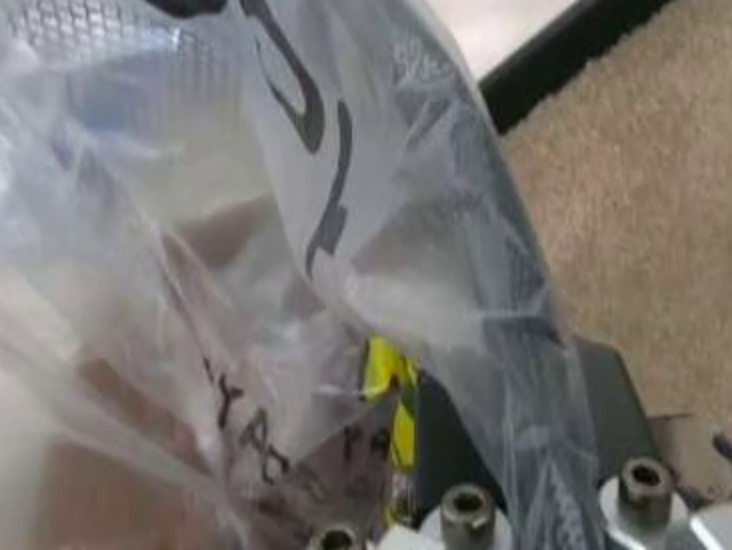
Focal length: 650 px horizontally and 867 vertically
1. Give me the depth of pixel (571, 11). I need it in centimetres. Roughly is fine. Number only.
54
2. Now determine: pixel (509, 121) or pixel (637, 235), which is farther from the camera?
pixel (509, 121)
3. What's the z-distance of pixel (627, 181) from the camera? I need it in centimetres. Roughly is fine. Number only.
51
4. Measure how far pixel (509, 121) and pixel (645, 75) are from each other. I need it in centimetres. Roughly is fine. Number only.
12
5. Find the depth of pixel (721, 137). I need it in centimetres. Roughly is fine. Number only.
48
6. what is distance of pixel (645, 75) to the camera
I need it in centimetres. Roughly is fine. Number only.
54
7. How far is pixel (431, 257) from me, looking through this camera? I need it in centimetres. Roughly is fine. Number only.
11
